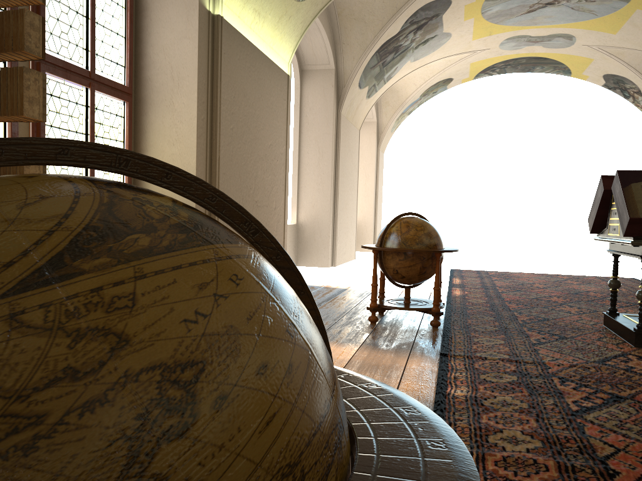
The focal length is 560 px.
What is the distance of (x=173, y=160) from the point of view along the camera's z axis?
718 centimetres

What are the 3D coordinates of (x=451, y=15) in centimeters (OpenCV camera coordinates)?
(356, -647, 1521)

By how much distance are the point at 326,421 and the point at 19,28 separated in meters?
3.11

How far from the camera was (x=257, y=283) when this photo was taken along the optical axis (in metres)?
0.75

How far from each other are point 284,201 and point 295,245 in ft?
14.8

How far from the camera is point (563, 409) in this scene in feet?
12.9

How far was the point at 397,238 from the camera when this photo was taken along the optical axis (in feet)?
23.0

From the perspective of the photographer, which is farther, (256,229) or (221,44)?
(221,44)

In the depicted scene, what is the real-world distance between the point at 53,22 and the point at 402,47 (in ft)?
38.5

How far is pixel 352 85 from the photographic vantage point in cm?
1490

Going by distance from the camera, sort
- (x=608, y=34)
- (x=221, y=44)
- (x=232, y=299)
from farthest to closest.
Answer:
(x=608, y=34)
(x=221, y=44)
(x=232, y=299)

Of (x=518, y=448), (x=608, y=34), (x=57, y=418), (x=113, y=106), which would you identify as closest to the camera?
(x=57, y=418)

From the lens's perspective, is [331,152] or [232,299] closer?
[232,299]

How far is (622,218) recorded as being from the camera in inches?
235

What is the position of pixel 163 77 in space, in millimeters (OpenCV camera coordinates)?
(-2020, -2235, 7149)

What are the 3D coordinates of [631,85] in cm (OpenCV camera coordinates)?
(1135, -608, 2031)

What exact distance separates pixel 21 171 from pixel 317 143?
39.7 feet

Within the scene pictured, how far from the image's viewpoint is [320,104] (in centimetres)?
1468

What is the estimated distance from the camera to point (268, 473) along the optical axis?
0.61 meters

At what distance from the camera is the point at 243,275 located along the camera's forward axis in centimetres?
74

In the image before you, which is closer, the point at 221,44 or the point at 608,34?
the point at 221,44

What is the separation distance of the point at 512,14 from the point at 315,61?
628cm

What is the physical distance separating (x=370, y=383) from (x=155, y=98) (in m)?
6.80
